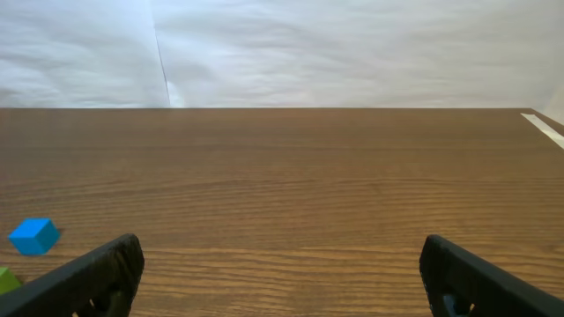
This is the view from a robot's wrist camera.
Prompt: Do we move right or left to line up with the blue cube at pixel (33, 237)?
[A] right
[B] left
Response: [B]

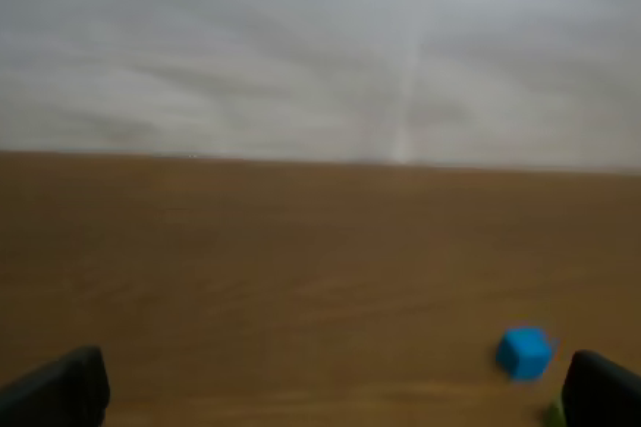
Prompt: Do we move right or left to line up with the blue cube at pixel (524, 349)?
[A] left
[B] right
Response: [B]

